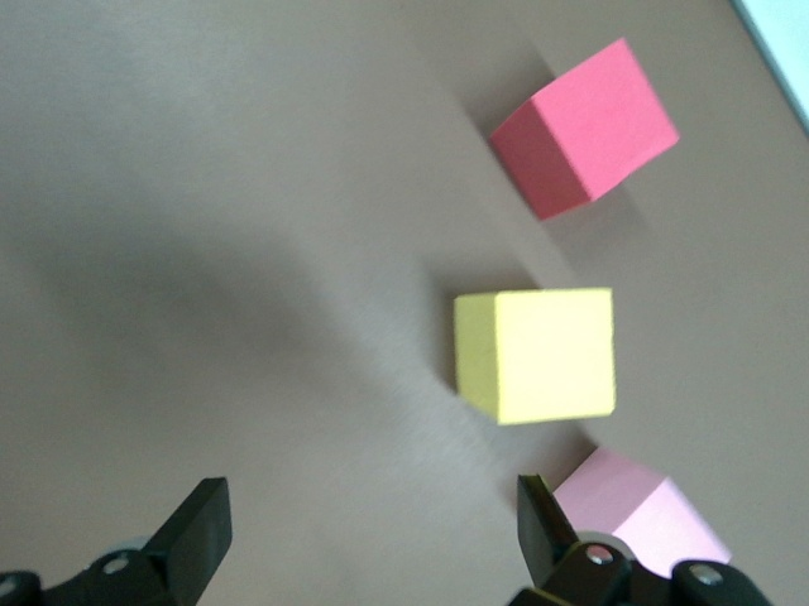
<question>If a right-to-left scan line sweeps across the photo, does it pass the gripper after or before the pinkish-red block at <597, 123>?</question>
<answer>After.</answer>
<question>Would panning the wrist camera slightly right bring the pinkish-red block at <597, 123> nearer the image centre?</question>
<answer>Yes.</answer>
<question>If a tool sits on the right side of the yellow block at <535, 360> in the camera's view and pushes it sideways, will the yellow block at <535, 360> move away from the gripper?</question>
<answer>No.</answer>
